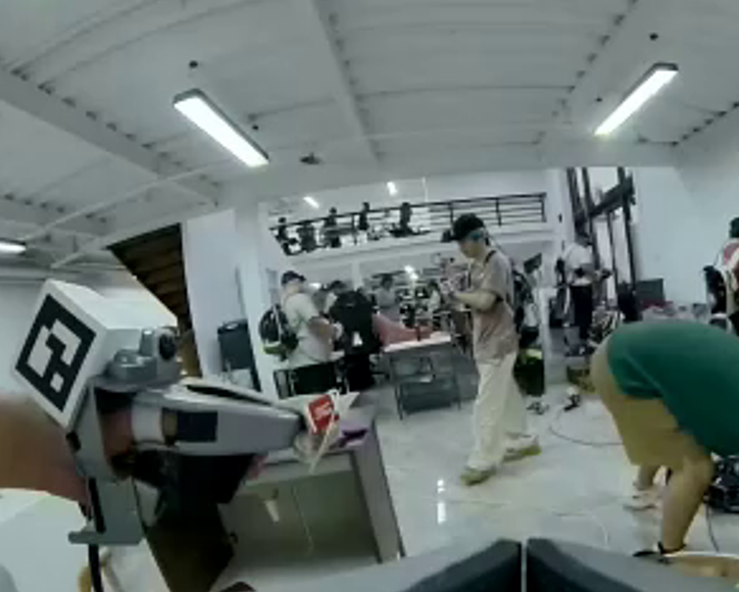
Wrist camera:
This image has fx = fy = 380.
- how far away is the red tag at column 317, row 416 from the camera in this shot
- 0.25 m
- What's the distance from my viewpoint to the spot at column 606, row 514?
- 1.38 m
- Which lies at the greater depth: the spot at column 697, row 246 or the spot at column 659, row 271?
- the spot at column 659, row 271
- I need to know: is the spot at column 456, row 479 over 1 m from the camera? Reply YES or NO.
- YES
- Looking at this photo, what's the depth of the spot at column 537, row 1?
- 2.02 m
